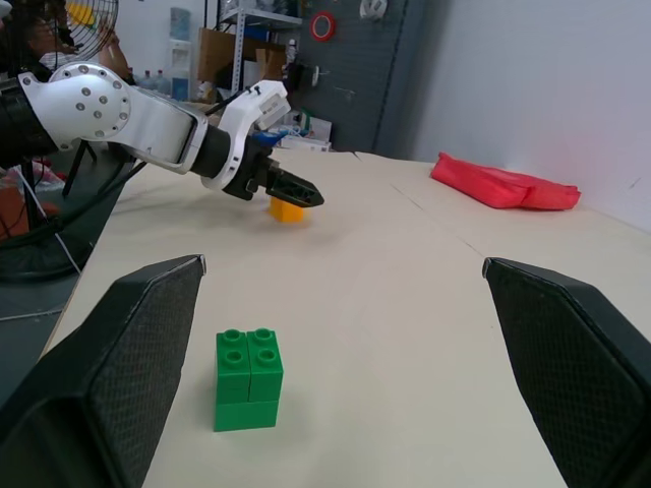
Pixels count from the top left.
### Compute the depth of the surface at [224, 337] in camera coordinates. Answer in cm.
~19.7 centimetres

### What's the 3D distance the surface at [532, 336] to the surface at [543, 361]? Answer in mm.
~6 millimetres

